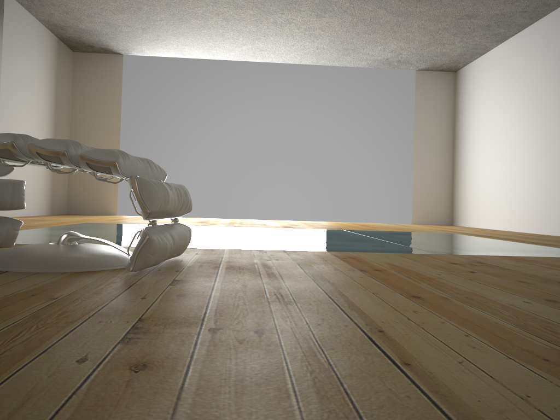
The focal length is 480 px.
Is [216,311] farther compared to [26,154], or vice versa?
[26,154]

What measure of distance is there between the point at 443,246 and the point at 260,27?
13.4 ft

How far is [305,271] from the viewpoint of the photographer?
5.54 ft

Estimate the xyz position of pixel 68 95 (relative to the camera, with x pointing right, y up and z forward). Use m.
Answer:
(-3.13, 1.48, 7.16)

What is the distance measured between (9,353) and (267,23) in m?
5.73

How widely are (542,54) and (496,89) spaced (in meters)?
1.01

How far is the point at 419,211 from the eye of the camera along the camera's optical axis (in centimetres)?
767

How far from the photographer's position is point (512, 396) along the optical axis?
599 mm

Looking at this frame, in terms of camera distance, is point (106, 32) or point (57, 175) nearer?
point (106, 32)

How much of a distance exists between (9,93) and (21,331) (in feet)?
17.8

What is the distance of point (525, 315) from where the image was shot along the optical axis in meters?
1.08

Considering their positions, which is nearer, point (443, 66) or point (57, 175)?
point (57, 175)

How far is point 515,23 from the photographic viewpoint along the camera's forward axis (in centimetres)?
569

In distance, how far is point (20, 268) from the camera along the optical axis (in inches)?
58.5

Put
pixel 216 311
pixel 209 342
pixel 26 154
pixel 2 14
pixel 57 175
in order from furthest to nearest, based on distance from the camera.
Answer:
pixel 57 175 > pixel 2 14 > pixel 26 154 > pixel 216 311 > pixel 209 342

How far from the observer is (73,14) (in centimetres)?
583

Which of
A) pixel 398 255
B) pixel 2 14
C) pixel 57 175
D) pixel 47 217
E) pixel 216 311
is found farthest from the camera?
pixel 57 175

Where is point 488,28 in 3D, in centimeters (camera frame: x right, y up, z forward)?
(252, 202, 585)

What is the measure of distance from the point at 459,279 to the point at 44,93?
20.3 ft

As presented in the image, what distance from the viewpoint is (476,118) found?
23.0 feet

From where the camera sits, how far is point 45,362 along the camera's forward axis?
0.67m

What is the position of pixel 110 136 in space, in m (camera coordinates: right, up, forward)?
(-2.56, 0.89, 7.34)

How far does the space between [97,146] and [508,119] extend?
5783mm
